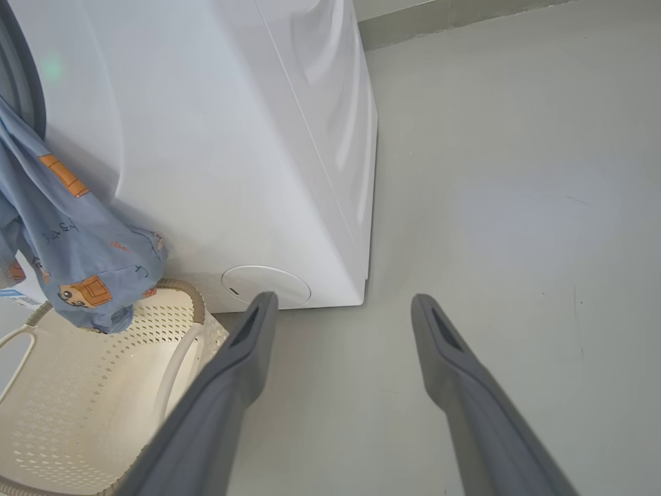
**Question:** From where the camera stands, is the machine located at [237, 138] or the spot at [427, 262] closer? Use a full sentence.
**Answer:** Looking at the machine located at [237, 138] and the spot at [427, 262], the camera sits closer to the machine located at [237, 138].

**Question:** Are the camera and the spot at [426, 424] separated by more than 540mm? Return a boolean.
**Answer:** false

**Question:** what is distance of the clothes located at [52, 228] to the camera
(Unit: mm) Use a full sentence.
**Answer:** The camera sees the clothes located at [52, 228] at a depth of 304mm.

